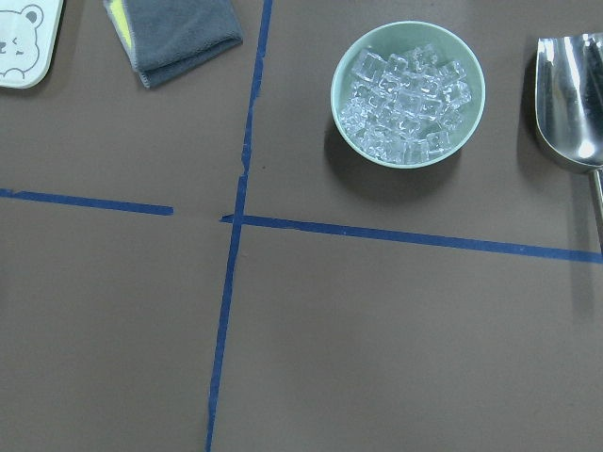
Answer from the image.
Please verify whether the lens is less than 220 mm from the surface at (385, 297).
No
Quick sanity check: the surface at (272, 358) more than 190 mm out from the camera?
Yes
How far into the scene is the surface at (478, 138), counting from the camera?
Roughly 432 mm
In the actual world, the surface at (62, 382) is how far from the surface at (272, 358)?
Roughly 232 mm
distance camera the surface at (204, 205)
Roughly 463 mm
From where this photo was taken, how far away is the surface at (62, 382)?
Roughly 467 mm
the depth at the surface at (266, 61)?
Roughly 467 mm
